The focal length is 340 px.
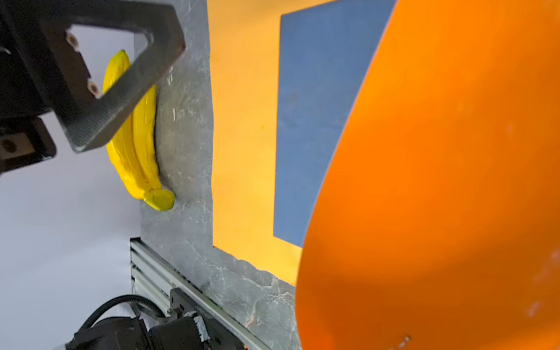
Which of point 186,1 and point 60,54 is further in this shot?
point 186,1

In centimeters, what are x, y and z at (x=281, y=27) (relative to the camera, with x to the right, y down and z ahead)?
(0.4, -8.1, 21.2)

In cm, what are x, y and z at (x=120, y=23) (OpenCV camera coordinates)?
(-6.3, -5.7, 15.8)

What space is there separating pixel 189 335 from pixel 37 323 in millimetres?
383

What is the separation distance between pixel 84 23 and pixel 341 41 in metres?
0.112

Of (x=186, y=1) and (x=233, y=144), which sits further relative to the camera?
(x=186, y=1)

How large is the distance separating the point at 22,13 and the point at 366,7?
14.6 centimetres

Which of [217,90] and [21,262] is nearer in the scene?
[217,90]

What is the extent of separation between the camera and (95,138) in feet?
0.586

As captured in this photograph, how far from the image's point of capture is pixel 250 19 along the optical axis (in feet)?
1.217

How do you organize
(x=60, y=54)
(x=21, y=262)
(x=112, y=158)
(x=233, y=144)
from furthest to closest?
(x=21, y=262)
(x=112, y=158)
(x=233, y=144)
(x=60, y=54)

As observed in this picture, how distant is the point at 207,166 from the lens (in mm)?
463

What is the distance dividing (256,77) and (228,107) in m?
0.061

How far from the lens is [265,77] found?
35.5cm

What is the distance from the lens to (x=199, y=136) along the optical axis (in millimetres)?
478

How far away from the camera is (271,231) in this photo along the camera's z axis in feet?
1.173

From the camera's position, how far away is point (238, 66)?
392 mm

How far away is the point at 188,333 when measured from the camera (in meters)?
0.457

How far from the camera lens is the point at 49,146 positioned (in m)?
0.189

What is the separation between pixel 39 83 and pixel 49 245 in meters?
0.592

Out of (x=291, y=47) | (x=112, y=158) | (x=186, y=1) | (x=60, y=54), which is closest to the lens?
(x=60, y=54)

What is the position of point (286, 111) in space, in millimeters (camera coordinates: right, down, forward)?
(6, -35, 211)

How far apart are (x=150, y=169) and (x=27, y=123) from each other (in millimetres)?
405
